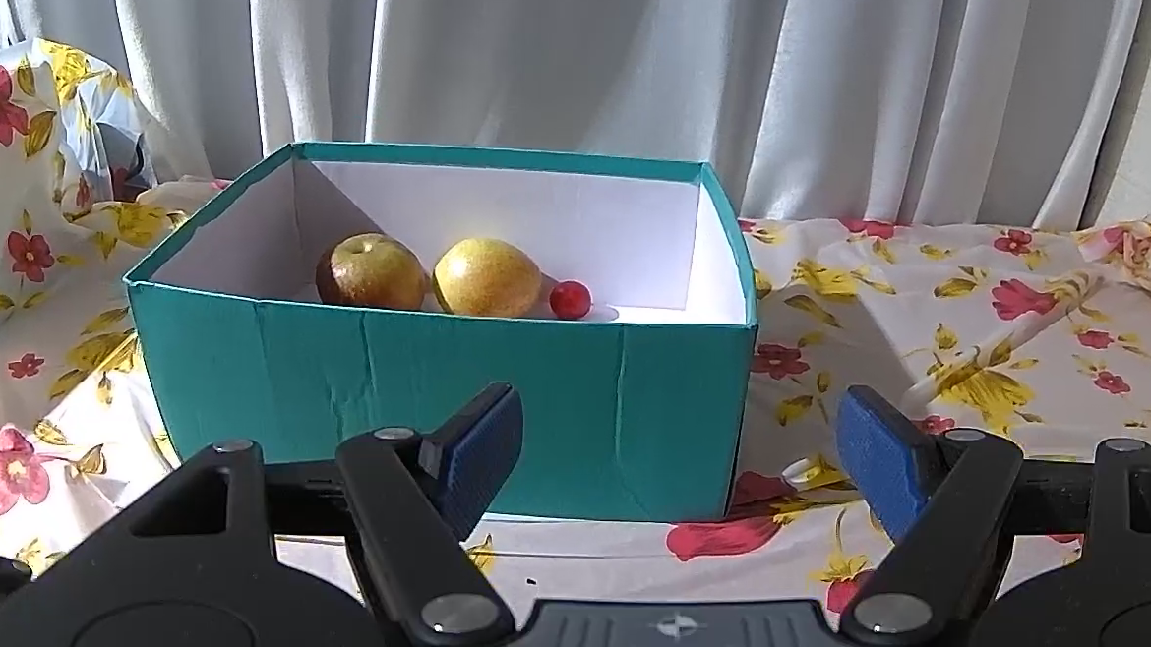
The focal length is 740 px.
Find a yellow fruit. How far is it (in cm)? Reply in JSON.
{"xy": [483, 277], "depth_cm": 44.1}
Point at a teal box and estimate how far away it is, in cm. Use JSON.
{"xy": [631, 393], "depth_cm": 29.5}
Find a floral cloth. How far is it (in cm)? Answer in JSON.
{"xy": [1107, 349], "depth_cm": 50.6}
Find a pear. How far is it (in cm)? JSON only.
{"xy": [369, 268], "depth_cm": 41.6}
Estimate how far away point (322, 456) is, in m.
0.299
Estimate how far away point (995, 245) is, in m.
0.665
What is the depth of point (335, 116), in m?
0.595
